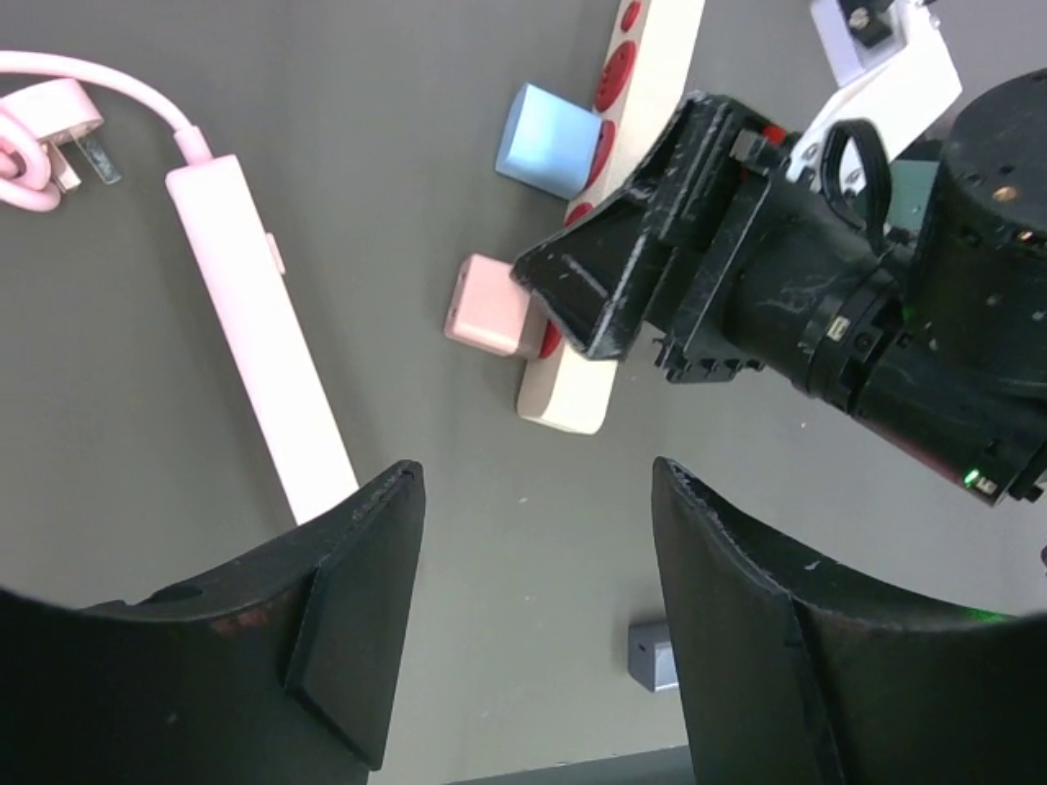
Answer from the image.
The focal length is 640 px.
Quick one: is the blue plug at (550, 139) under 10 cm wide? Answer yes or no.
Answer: yes
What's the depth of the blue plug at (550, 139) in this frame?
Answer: Around 31.1 cm.
